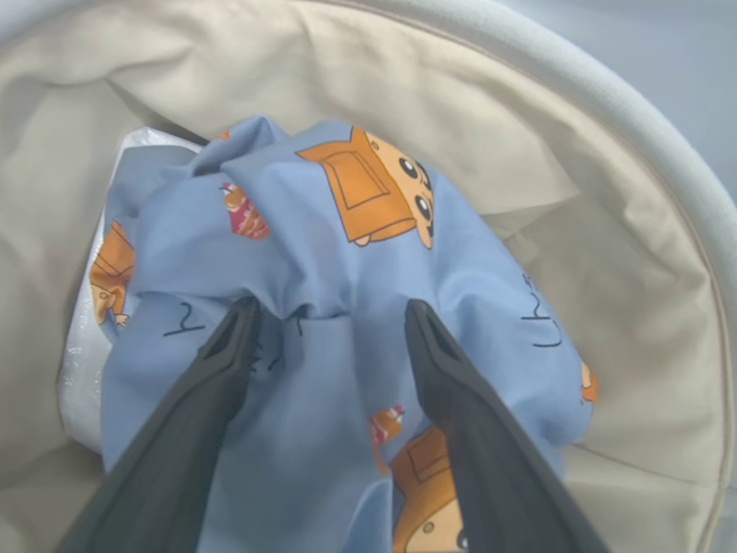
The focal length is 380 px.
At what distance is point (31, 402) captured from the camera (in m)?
0.165

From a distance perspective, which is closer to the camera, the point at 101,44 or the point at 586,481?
the point at 101,44

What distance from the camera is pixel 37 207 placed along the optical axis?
0.158 m

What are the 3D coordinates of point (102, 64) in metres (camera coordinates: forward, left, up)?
(0.131, 0.099, 0.079)

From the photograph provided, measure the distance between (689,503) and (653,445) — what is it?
22 mm

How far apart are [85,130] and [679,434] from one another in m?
0.276

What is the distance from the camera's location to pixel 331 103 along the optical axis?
0.153 meters

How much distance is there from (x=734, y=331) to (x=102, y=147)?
0.264 m

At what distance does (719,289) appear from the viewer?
0.136 metres

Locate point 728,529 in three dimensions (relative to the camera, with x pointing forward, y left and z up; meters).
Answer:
(0.137, -0.130, -0.091)

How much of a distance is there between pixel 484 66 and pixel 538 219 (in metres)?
0.074

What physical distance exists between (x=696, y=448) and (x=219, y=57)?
237mm

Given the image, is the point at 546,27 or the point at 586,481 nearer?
the point at 546,27

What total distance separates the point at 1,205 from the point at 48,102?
48mm

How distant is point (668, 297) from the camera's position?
0.150 m

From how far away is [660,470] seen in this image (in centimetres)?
15.7

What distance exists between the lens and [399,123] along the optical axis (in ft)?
0.506

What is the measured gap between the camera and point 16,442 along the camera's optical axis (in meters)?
0.152

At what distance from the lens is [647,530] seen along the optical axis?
0.152 m

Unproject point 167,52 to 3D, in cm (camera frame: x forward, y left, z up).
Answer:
(13.4, 7.5, 8.4)
